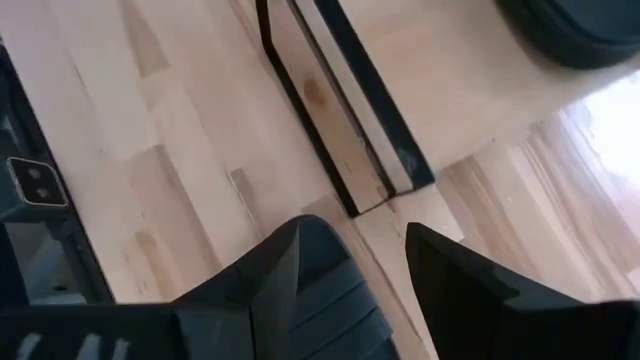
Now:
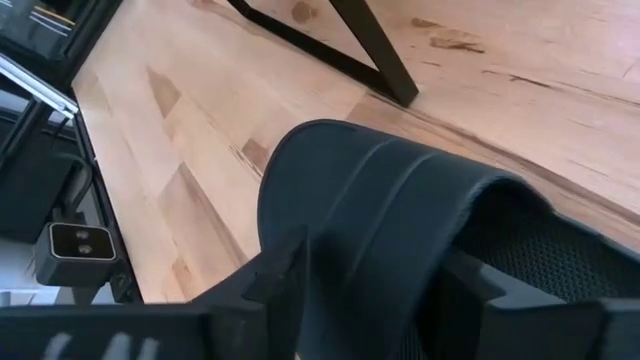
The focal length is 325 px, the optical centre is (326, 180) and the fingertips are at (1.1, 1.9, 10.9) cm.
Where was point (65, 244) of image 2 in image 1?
[28, 186]
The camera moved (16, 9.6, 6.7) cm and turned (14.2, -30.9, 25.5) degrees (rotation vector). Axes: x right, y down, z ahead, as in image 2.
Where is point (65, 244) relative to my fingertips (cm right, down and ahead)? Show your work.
Same point in image 1: (28, 186)
Lens distortion: small
Corrected for the turn = (28, 186) rotated by (-14.2, 30.9, -25.5) degrees = (286, 328)
Disparity in x = 286 - 65 = 221 px
Pixels from centre = 286 - 326 = -40 px
Depth = (focal length * move right - pixels from centre * move ahead) / disparity = (325 * 16 - (-40) * 6.7) / 221 = (5200 - (-268)) / 221 = 5468 / 221 = 24.7 cm
Right of the camera ≈ -20.1 cm
Down from the camera ≈ 4.9 cm
From the fingertips = (right, down, depth) - fingertips = (-20.1, 4.9, 24.7) - (1.1, 1.9, 10.9) = (-21.2, 3.0, 13.8) cm
Between the fingers? no
